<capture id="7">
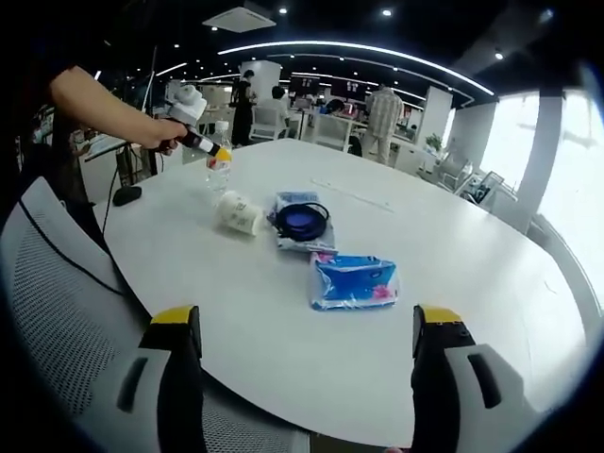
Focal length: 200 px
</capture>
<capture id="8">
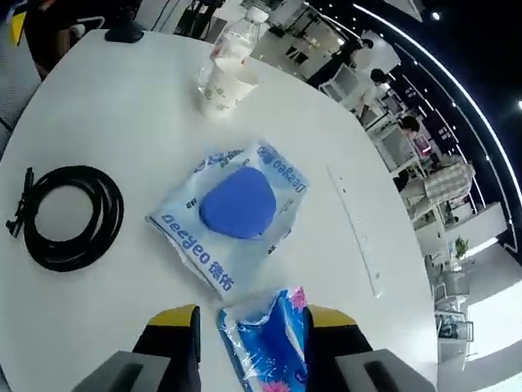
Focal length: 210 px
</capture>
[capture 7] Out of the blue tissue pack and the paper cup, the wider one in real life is the blue tissue pack.
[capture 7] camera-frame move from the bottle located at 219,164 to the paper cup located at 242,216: 8.4 cm to the right, 12.1 cm down and 7.2 cm back
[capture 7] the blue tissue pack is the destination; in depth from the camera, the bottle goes closer
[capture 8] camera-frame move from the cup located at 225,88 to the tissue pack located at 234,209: 1.8 cm to the right, 16.7 cm down and 1.0 cm back
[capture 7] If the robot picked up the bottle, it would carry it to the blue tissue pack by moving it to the right in the frame.
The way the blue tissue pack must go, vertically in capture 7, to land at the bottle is up.
